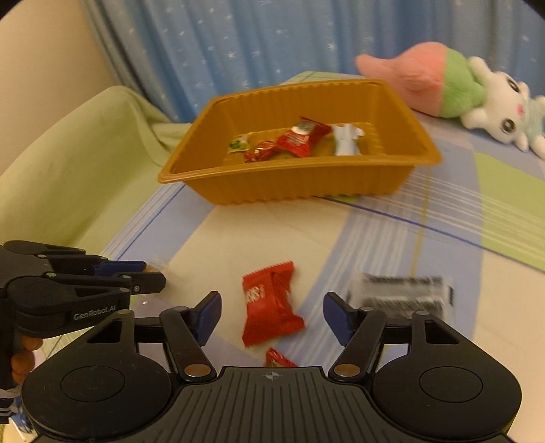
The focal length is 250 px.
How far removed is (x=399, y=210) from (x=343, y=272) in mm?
94

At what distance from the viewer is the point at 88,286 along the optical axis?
130 mm

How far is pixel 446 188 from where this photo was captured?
24.2 cm

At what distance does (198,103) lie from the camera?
3.139ft

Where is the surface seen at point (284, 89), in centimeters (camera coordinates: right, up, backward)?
(1.8, 21.6, -33.1)

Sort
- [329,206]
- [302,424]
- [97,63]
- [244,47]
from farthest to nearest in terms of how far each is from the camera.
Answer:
[97,63], [244,47], [329,206], [302,424]

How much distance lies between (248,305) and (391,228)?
152 mm

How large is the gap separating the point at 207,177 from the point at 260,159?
11.1cm

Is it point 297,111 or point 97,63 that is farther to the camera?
point 97,63

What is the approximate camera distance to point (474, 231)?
0.202 m

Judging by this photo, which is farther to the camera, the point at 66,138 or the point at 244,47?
the point at 66,138

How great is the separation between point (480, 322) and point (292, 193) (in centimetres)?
22.1

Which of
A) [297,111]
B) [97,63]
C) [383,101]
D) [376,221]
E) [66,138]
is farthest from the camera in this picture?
[97,63]

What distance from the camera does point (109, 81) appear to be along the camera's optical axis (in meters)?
0.966

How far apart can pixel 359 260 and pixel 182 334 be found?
178mm

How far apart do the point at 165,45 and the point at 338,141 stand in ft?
3.053

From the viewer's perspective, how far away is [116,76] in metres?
0.955

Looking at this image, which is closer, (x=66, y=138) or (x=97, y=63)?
(x=66, y=138)

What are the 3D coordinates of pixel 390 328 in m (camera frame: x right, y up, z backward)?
(0.041, -0.033, -0.079)

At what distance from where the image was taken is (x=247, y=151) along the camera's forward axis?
0.327 m

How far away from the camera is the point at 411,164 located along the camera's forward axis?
18.5 centimetres

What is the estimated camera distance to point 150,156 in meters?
1.069

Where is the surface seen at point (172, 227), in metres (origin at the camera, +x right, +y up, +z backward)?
(-0.121, 0.011, -0.295)
